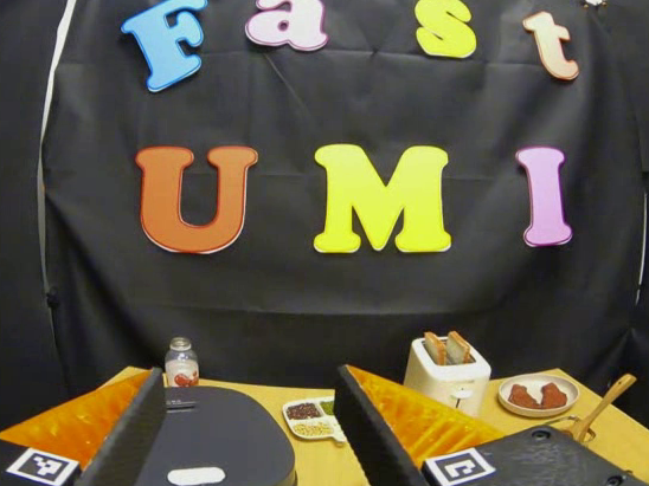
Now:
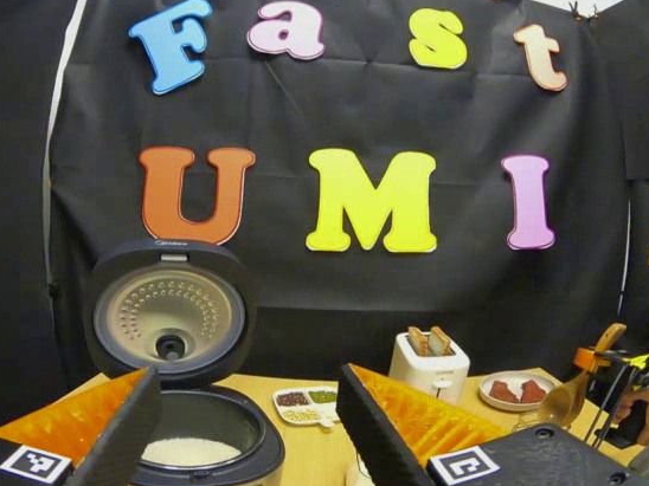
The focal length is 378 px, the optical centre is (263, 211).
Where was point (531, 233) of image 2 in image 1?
[547, 229]
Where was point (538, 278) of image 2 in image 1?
[555, 276]
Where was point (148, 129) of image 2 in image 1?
[144, 129]
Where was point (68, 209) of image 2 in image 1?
[63, 215]
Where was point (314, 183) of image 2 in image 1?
[321, 182]
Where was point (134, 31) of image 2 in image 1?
[126, 27]
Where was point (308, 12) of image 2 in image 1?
[309, 1]
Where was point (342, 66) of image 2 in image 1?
[347, 57]
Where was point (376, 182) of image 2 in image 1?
[385, 179]
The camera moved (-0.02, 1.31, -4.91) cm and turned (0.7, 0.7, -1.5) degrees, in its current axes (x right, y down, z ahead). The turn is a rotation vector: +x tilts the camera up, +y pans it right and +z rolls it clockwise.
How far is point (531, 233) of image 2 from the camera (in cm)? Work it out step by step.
Match in image 1: (547, 229)
Lens distortion: too large to triangulate
Estimated depth ≈ 80.3 cm
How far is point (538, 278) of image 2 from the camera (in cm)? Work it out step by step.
Match in image 1: (555, 276)
Lens distortion: too large to triangulate
Estimated depth ≈ 79.0 cm
